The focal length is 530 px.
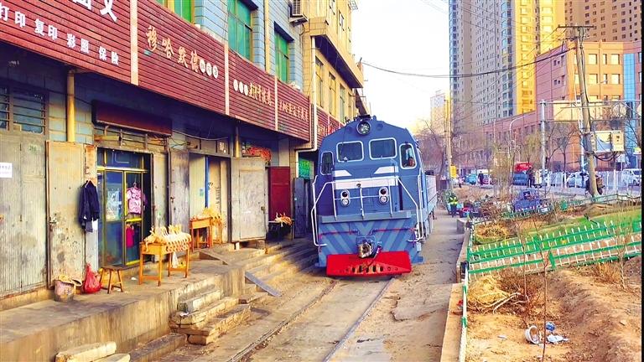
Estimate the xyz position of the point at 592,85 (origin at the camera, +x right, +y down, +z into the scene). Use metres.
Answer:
(37.72, -13.39, 74.00)

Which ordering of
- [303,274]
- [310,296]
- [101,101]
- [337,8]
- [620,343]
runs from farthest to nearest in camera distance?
[337,8] > [303,274] > [310,296] > [101,101] > [620,343]

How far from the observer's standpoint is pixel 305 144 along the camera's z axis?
1872 centimetres

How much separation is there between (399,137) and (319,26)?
7.39 m

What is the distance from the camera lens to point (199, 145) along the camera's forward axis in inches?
509

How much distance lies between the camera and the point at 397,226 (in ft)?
41.2

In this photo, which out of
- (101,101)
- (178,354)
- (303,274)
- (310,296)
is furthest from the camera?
(303,274)

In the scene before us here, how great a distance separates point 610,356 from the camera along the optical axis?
612 cm

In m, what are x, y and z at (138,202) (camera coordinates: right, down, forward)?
(-3.63, 0.42, 10.51)

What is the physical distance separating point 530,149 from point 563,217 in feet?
79.5

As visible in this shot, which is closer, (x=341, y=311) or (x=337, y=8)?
(x=341, y=311)

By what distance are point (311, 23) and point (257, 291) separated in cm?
1142

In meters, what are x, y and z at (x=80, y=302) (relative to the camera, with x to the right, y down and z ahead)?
(-3.40, 1.70, 7.45)

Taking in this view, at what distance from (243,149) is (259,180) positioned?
1.26 metres

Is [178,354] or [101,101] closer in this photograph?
[178,354]

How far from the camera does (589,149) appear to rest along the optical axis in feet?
69.7

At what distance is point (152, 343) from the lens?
7551mm

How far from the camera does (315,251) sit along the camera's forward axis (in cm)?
1659

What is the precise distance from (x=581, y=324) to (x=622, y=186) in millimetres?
32646

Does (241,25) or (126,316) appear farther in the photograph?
(241,25)

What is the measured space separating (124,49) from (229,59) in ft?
13.0

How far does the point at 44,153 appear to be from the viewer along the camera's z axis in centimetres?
774

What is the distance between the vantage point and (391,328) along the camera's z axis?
29.4 ft
